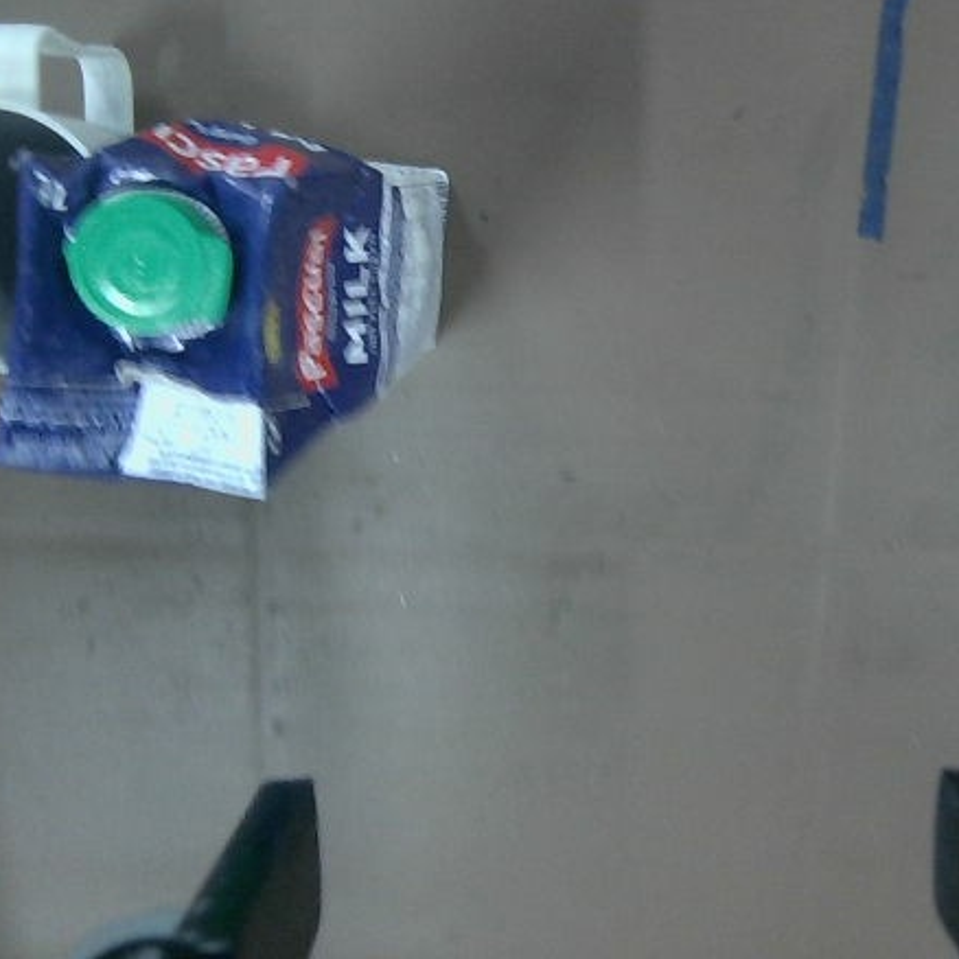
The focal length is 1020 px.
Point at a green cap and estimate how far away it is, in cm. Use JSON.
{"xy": [149, 257], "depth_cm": 19.6}
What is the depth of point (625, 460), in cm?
42.3
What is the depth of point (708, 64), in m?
0.39
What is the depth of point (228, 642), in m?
0.45
